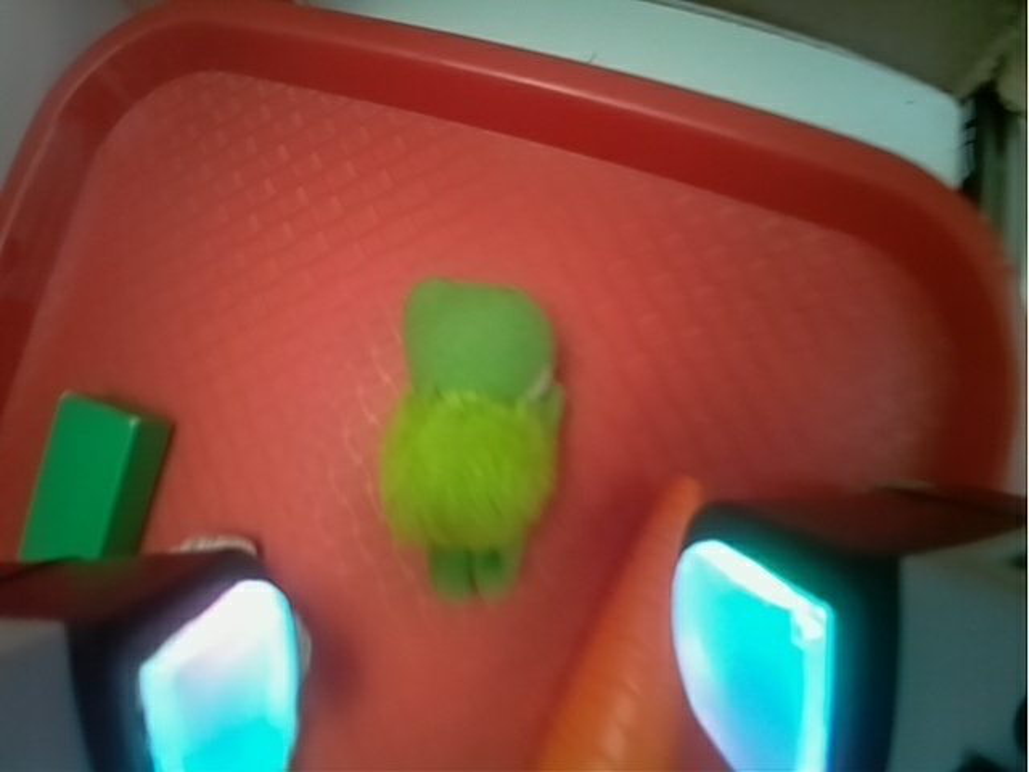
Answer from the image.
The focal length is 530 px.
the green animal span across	39 mm
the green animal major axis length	74 mm
